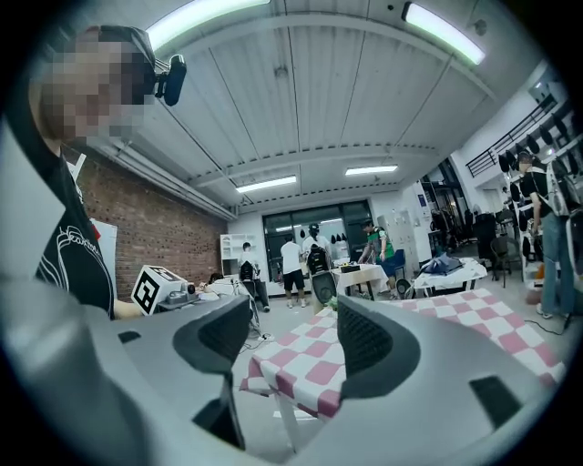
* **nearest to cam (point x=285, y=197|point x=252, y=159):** point x=252, y=159
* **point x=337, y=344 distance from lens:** 0.36 m
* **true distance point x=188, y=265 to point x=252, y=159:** 2.41 m
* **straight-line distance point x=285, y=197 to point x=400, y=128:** 3.29 m
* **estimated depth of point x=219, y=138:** 1.68 m
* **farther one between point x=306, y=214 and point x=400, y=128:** point x=306, y=214
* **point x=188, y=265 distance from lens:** 2.34 m
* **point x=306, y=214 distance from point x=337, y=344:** 4.16 m
